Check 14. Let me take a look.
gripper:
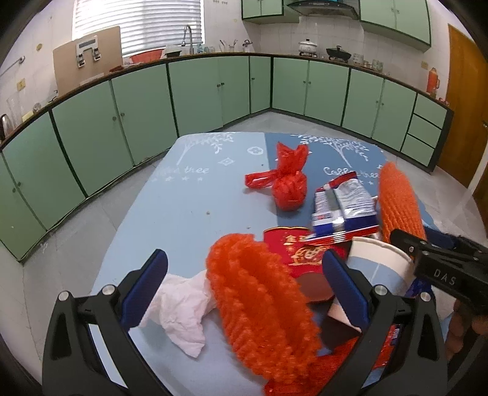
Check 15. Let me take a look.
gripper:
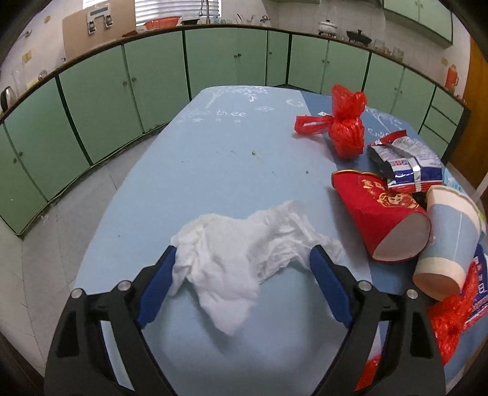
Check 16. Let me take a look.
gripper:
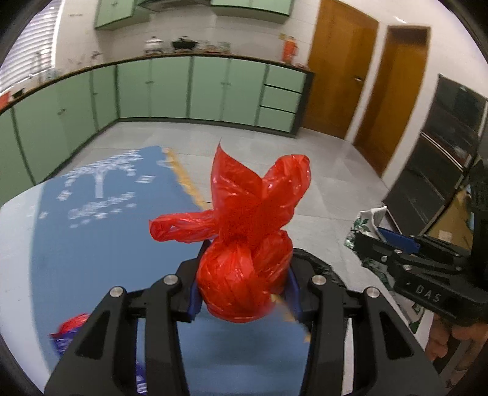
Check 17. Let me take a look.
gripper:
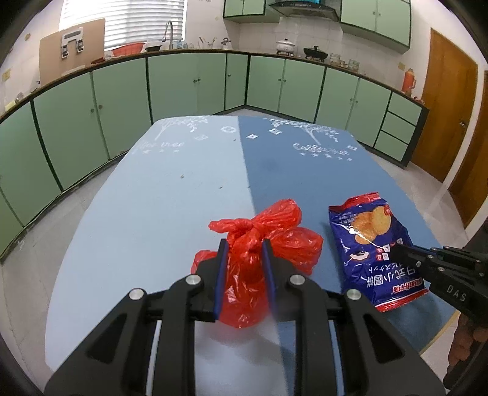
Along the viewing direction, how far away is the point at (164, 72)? roughly 110.2 cm
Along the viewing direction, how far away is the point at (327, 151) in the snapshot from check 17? roughly 35.5 cm
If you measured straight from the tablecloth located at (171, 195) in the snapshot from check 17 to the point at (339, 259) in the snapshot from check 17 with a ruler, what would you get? roughly 21.1 cm
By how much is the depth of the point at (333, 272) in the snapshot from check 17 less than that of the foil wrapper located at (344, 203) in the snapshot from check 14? 2.8 cm
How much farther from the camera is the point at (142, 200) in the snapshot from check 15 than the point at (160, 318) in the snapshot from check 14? 3.4 cm
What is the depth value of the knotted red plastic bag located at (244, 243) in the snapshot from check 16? roughly 8.7 cm
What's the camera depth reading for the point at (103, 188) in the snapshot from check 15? roughly 88.5 cm
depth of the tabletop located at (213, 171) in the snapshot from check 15 roughly 18.2 cm
